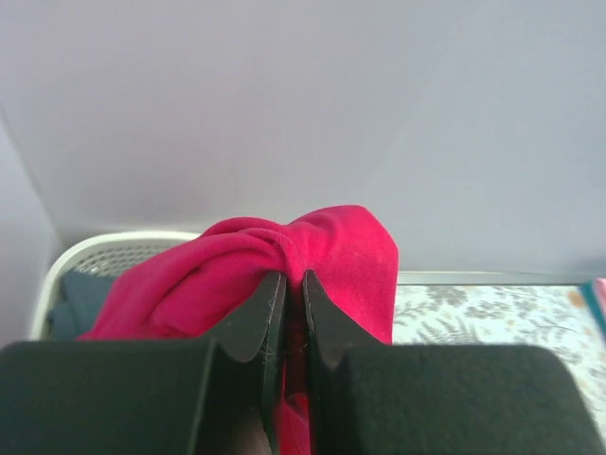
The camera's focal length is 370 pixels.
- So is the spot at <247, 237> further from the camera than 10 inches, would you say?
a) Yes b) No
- b) No
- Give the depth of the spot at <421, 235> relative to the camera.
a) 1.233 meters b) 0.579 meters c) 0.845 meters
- b) 0.579 meters
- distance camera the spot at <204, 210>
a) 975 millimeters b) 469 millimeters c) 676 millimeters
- b) 469 millimeters
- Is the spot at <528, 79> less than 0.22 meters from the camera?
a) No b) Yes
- a) No
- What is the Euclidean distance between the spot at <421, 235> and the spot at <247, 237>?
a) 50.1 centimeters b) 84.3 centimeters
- a) 50.1 centimeters
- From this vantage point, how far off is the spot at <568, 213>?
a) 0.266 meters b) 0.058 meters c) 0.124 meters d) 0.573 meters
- d) 0.573 meters
